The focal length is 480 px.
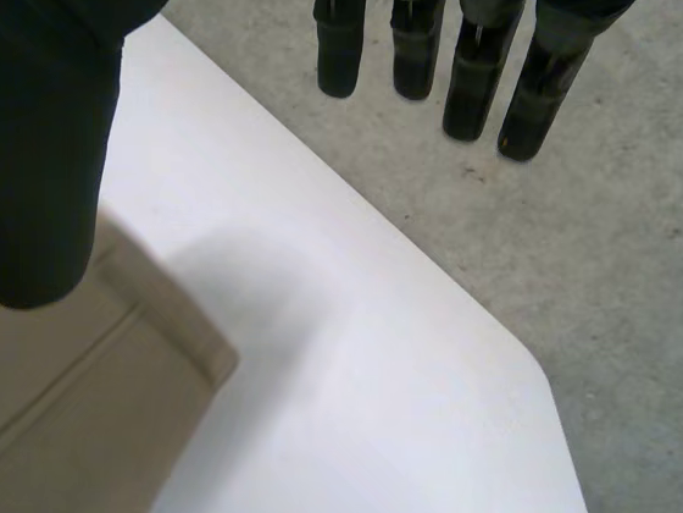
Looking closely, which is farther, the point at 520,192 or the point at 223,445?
the point at 520,192

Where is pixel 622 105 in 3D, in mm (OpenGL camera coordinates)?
(289, 155, -503)

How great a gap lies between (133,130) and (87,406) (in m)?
0.229

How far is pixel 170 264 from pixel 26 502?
5.41 inches

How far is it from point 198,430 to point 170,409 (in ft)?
0.047

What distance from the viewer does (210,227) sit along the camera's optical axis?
312 millimetres

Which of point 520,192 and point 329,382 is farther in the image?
point 520,192

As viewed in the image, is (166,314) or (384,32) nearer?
(166,314)

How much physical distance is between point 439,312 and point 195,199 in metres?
0.272

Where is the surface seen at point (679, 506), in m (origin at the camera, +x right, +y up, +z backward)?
(0.446, -0.329, -0.646)

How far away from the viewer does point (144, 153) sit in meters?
0.326

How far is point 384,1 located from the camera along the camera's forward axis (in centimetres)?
51.6

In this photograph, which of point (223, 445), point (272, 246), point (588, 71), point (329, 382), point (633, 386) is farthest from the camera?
point (633, 386)

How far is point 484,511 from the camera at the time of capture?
0.296 metres

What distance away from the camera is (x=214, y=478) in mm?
184

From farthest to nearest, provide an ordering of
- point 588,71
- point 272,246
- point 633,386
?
1. point 633,386
2. point 588,71
3. point 272,246

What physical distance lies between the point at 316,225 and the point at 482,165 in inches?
9.17

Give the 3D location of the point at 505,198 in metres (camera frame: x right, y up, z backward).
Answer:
(0.188, 0.067, -0.561)

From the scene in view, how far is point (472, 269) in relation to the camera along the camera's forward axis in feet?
1.962

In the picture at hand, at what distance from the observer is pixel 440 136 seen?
55.2cm

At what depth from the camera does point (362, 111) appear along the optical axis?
56.0cm

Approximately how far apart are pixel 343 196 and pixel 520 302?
0.844 ft

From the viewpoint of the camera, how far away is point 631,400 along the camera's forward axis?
610 mm
